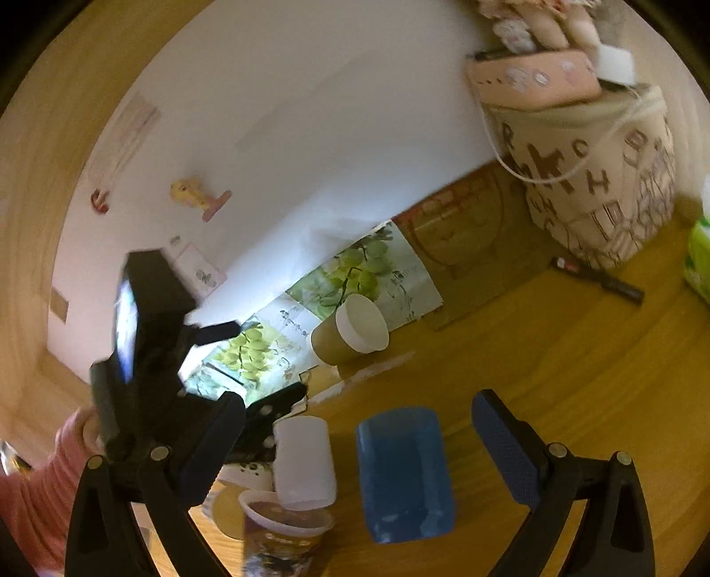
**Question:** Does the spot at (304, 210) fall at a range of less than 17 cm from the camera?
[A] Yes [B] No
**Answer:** [B]

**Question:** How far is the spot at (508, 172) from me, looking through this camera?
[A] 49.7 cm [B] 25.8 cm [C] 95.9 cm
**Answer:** [B]

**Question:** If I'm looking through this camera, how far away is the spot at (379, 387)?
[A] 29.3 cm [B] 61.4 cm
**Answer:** [A]

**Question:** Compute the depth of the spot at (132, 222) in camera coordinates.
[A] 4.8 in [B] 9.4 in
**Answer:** [B]

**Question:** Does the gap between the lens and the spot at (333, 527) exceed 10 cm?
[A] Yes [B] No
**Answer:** [A]

